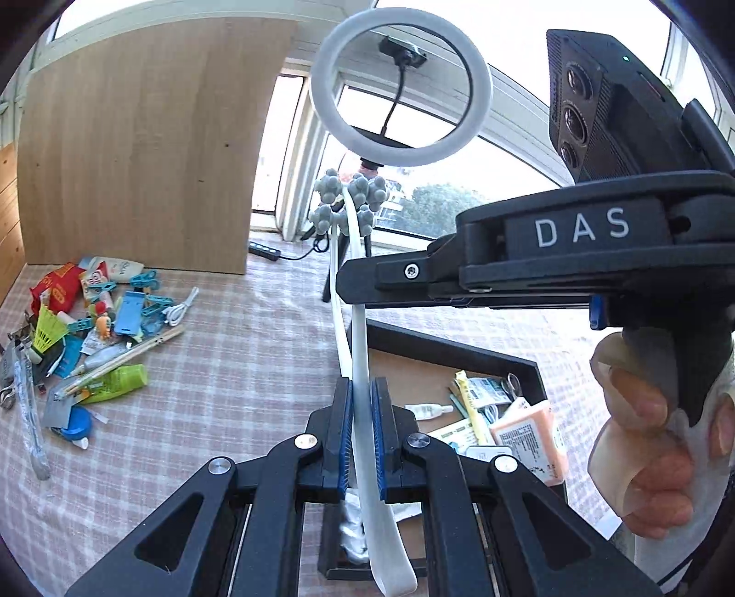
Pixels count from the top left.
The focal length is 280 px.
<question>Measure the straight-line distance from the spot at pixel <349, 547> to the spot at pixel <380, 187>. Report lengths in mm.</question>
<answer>299 millimetres</answer>
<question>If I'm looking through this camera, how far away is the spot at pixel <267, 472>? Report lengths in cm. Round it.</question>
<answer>6 centimetres</answer>
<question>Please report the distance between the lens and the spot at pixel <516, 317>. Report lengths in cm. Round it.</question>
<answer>61 centimetres</answer>
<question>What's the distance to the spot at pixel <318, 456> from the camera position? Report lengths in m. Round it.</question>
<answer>0.07 metres</answer>
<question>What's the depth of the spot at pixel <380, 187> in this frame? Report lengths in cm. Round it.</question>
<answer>16 centimetres</answer>
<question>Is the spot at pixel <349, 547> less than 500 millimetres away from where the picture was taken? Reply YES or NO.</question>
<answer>YES</answer>
